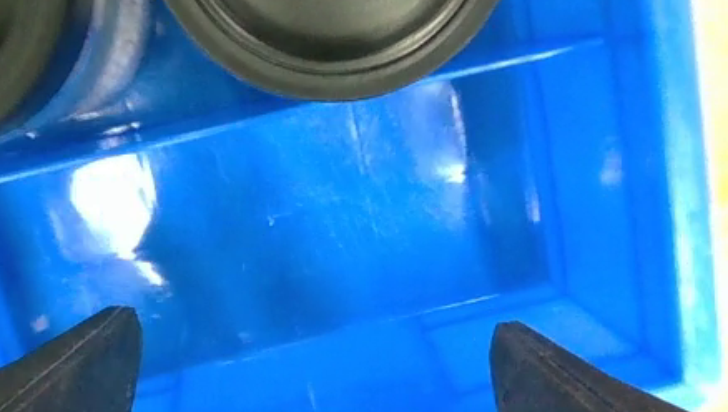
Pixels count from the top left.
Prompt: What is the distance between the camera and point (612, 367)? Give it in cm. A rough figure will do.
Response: The camera is 19 centimeters from point (612, 367).

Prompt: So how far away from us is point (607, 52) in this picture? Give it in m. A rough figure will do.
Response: About 0.18 meters from the camera.

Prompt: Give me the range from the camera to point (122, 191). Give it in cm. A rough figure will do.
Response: It's about 23 centimeters away.

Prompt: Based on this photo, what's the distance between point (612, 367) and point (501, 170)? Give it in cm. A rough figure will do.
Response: I get 8 centimeters.

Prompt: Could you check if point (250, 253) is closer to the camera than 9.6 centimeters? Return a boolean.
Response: False

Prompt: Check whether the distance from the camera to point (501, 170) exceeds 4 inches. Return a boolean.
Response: True

